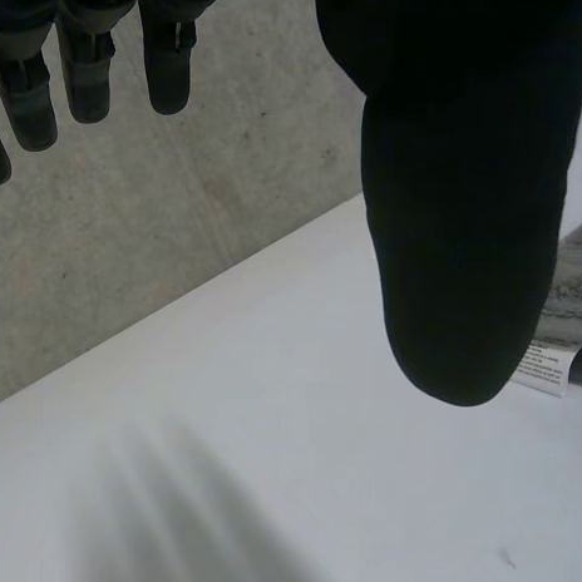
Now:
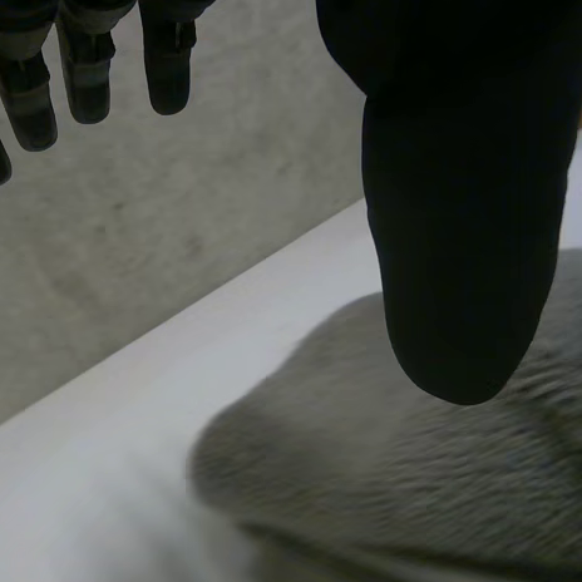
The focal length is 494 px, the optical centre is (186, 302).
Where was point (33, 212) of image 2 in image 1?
[189, 116]
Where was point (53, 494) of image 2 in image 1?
[235, 355]
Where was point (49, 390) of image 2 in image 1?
[196, 284]
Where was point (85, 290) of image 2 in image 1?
[231, 193]
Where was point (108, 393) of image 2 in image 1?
[260, 283]
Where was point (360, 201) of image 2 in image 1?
hidden
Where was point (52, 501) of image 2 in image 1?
[235, 359]
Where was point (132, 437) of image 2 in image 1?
[300, 313]
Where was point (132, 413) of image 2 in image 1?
[293, 296]
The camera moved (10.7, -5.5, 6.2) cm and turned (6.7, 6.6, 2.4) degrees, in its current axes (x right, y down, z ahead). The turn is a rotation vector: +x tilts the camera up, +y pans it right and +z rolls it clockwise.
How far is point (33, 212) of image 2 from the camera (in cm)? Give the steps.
Match in image 1: (189, 116)
Lens distortion: small
Corrected for the turn = (189, 116) rotated by (-6.7, -6.6, -2.4) degrees = (126, 180)
Parallax in x = 126 - 33 = 93 px
Pixels from centre = 126 - 186 = -60 px
Depth = (focal length · move right - pixels from centre · move ahead) / parallax = (494 · 10.7 - (-60) · 6.2) / 93 = (5285.8 - (-372)) / 93 = 5657.8 / 93 = 60.8 cm
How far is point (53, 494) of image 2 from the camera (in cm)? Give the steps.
Match in image 1: (235, 355)
Lens distortion: small
Corrected for the turn = (235, 355) rotated by (-6.7, -6.6, -2.4) degrees = (182, 413)
Parallax in x = 182 - 53 = 129 px
Pixels from centre = 182 - 186 = -4 px
Depth = (focal length · move right - pixels from centre · move ahead) / parallax = (494 · 10.7 - (-4) · 6.2) / 129 = (5285.8 - (-24.8)) / 129 = 5310.6 / 129 = 41.2 cm
